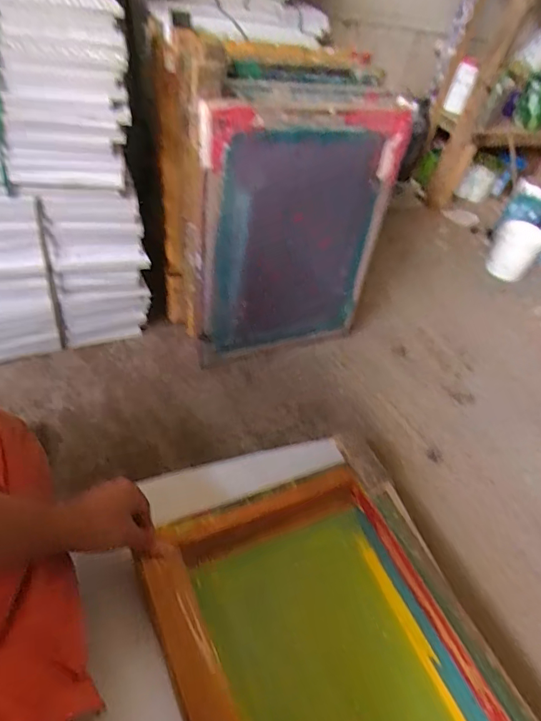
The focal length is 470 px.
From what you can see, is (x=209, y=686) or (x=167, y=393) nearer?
(x=209, y=686)

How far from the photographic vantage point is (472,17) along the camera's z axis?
1.140 meters

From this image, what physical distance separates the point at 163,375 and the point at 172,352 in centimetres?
6.0

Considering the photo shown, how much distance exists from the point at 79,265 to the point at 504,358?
0.881 meters

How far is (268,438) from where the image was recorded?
80.3cm

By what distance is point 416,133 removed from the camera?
4.460ft

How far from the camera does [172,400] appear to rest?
80.7cm

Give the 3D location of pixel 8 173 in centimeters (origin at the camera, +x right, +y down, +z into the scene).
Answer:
(-34.7, -24.8, 62.6)

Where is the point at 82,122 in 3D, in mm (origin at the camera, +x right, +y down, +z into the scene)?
(-243, -307, 611)

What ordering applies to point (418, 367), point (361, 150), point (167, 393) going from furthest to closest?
point (418, 367) → point (167, 393) → point (361, 150)

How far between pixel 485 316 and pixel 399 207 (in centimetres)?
47.7

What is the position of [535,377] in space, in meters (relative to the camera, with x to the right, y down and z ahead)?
(0.567, 0.037, 1.011)

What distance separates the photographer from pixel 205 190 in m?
0.686

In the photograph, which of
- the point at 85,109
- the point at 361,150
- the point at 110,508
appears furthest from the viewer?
the point at 361,150

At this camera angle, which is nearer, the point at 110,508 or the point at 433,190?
the point at 110,508

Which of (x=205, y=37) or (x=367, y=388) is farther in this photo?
(x=367, y=388)

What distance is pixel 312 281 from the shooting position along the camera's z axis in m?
0.893

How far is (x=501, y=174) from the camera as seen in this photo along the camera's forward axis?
4.694ft

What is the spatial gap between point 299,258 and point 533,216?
833mm

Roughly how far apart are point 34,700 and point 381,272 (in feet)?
3.155

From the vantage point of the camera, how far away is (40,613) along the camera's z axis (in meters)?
0.435

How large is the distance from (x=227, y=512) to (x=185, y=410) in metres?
0.233

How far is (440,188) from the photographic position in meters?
1.416
